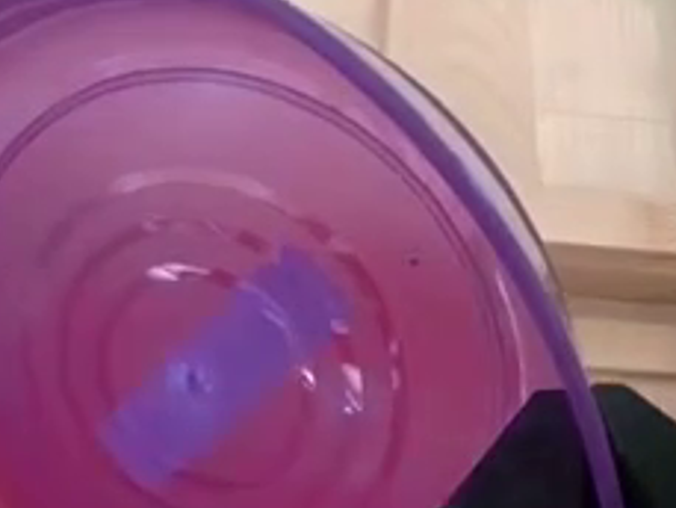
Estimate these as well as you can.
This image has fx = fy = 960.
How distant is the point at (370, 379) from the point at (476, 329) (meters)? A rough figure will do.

0.02m

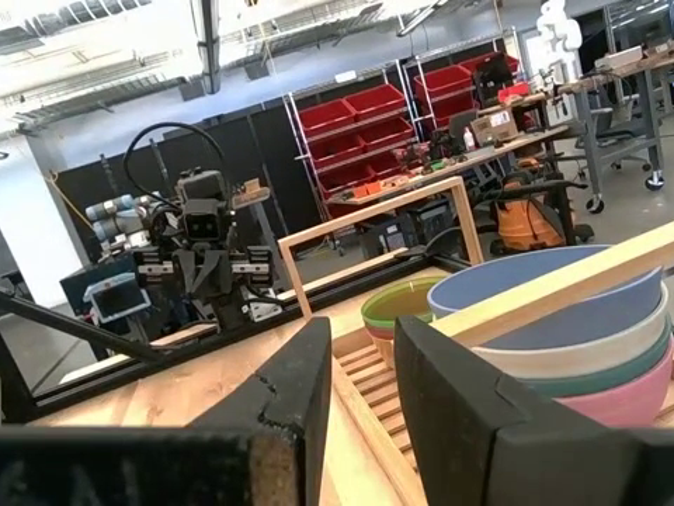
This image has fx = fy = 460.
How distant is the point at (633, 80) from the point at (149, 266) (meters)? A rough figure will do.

4.39m

